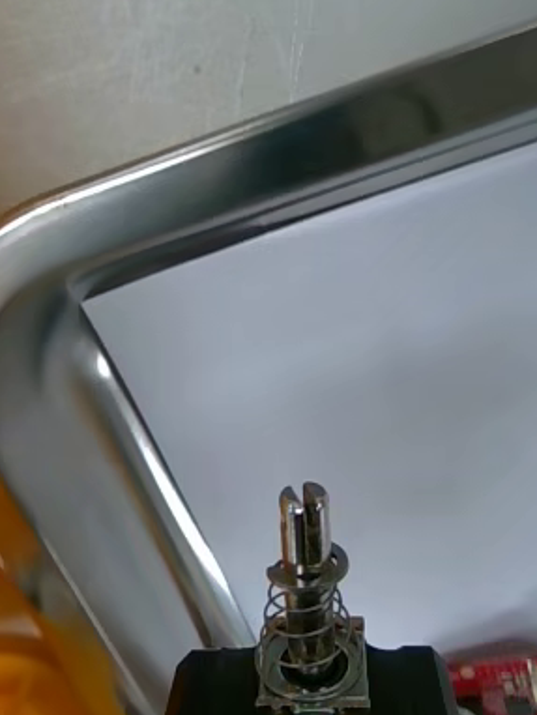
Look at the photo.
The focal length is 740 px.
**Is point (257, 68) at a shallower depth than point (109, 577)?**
yes

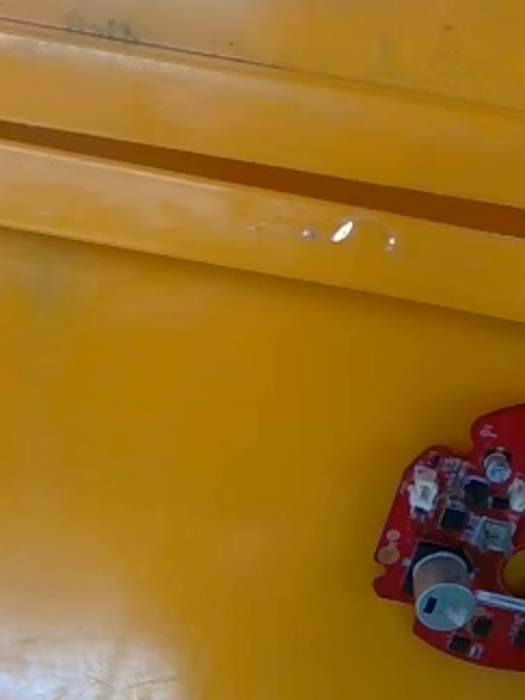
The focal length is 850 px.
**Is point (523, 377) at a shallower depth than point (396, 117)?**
no

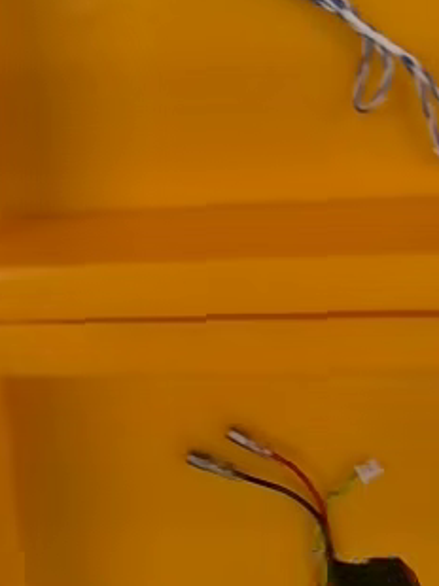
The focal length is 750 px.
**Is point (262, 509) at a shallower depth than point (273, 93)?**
no

